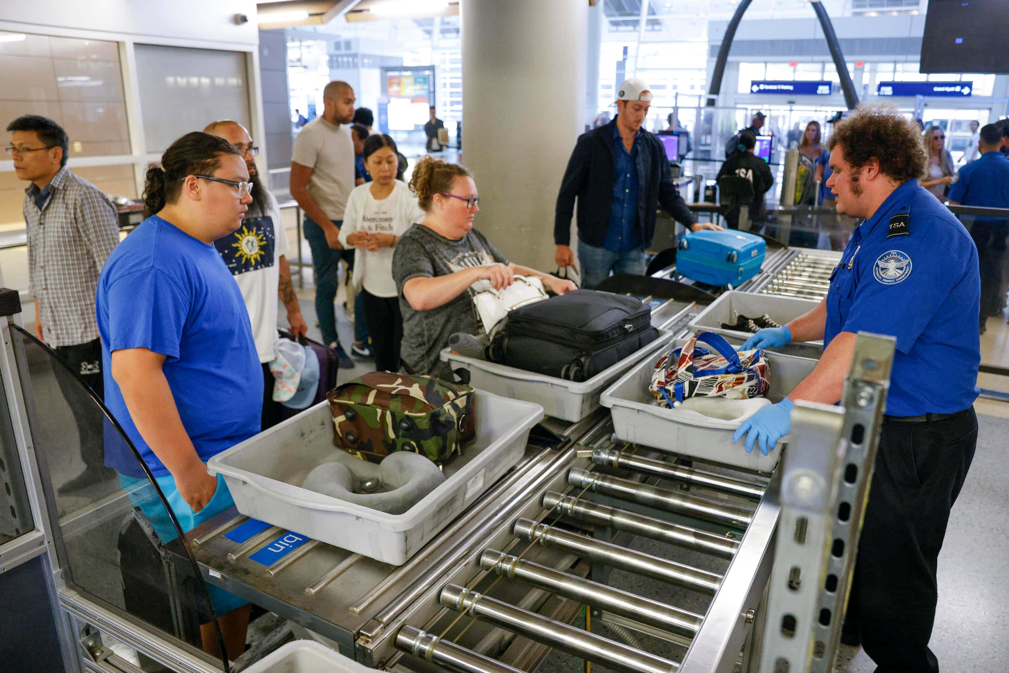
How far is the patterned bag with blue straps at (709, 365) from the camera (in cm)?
180.5
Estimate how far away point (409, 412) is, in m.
1.542
